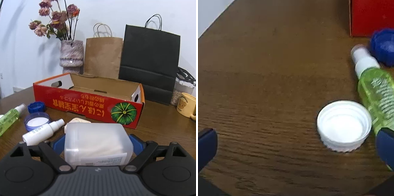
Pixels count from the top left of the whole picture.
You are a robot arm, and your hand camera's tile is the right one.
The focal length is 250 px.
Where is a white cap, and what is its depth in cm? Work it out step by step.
Location: (344, 125)
Opposite edges: (316, 126), (371, 126)
Size in the image = 371 - 316 = 55 px
Physical size ≈ 4.1 cm
Distance = focal length · physical size / size in the image = 250 · 4.1 / 55 = 18.6 cm
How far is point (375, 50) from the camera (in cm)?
25.0
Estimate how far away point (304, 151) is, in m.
0.183
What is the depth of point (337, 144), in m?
0.171
